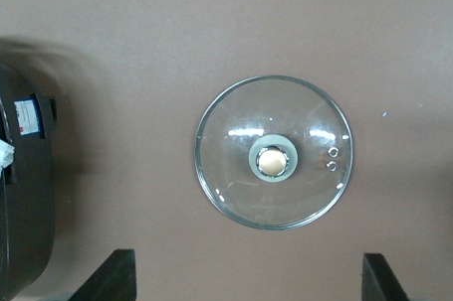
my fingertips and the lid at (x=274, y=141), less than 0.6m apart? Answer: Yep.
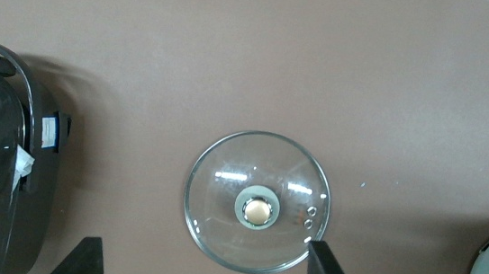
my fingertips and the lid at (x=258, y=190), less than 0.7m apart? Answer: Yep.
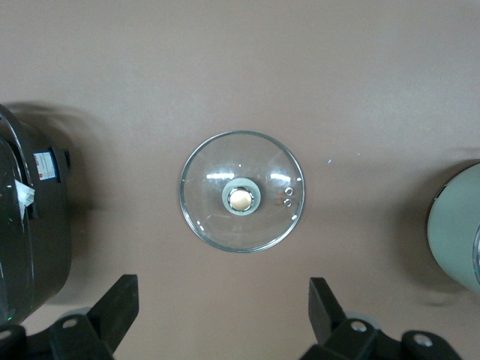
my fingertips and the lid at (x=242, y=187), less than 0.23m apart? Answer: Nope.
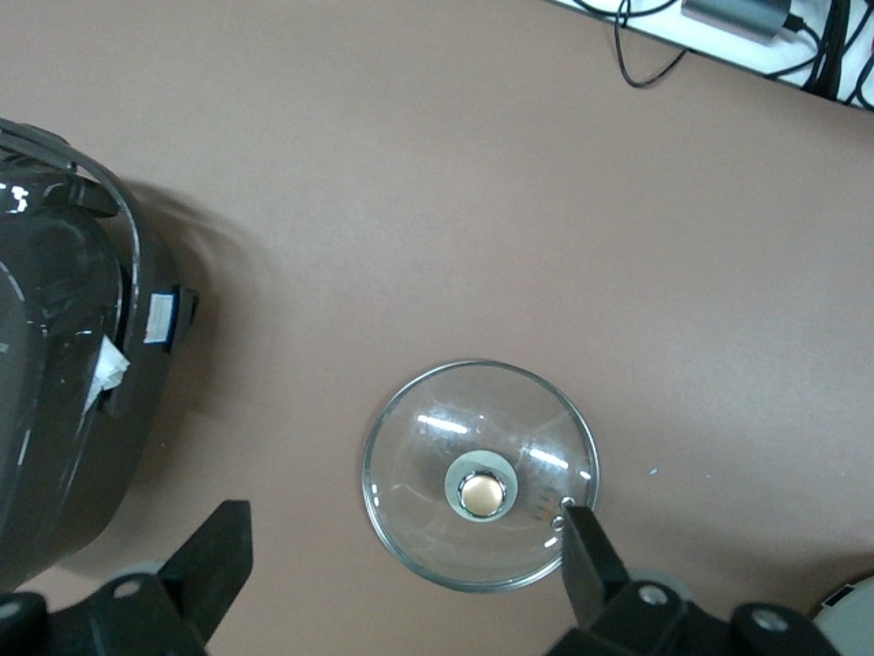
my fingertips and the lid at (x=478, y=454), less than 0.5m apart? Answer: Yep.
